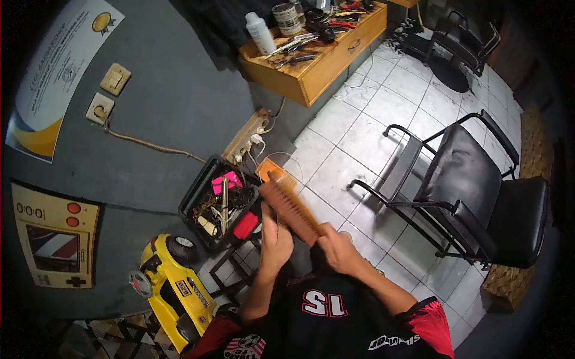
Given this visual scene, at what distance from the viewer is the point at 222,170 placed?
0.882 m

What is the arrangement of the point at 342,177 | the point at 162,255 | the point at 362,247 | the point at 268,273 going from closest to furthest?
the point at 268,273 → the point at 162,255 → the point at 362,247 → the point at 342,177

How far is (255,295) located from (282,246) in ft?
0.413

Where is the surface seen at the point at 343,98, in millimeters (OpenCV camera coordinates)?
(521, -746, 1416)

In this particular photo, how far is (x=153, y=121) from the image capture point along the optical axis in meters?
0.717

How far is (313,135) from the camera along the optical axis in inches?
56.67

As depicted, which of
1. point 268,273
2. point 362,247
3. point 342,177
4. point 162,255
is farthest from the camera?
point 342,177

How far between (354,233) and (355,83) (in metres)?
1.276

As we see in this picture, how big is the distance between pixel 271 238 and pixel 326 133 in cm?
128.0

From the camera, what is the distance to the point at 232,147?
34.44 inches

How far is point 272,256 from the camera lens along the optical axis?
0.287m

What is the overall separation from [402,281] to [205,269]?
5.462 feet

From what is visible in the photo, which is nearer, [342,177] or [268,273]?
[268,273]

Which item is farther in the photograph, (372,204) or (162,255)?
(372,204)

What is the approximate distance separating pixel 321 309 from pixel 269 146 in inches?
40.39

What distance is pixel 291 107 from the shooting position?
1295 mm

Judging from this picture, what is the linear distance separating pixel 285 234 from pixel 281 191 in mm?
76

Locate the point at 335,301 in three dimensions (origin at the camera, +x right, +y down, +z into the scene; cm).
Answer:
(9.8, 22.4, 28.9)

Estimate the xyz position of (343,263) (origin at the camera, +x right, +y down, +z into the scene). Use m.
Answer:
(0.112, 0.149, 0.311)

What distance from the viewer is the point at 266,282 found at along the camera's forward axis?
298mm

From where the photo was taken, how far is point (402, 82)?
1242mm

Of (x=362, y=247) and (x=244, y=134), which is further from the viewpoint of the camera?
(x=362, y=247)

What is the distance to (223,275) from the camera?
141.4cm
